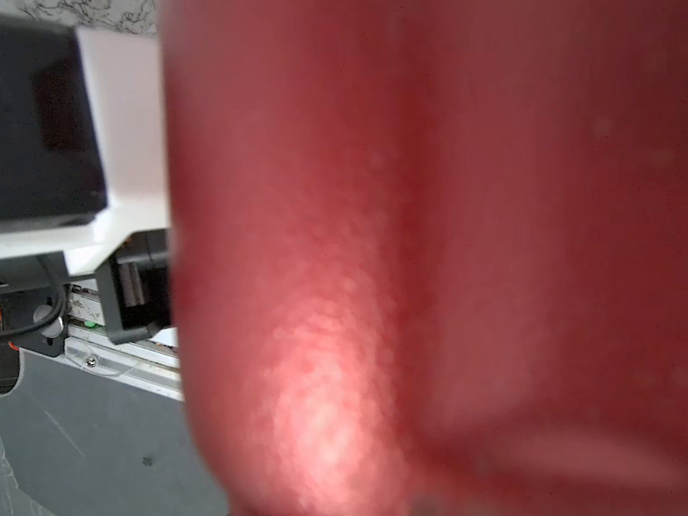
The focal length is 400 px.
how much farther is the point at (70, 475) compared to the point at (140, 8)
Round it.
Approximately 4 in.
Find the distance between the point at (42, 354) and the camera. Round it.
Its depth is about 16 in.
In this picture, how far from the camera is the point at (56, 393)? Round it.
About 16 in from the camera.
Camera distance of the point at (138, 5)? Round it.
12 in, roughly.
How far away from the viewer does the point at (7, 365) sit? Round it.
I'd estimate 16 in.
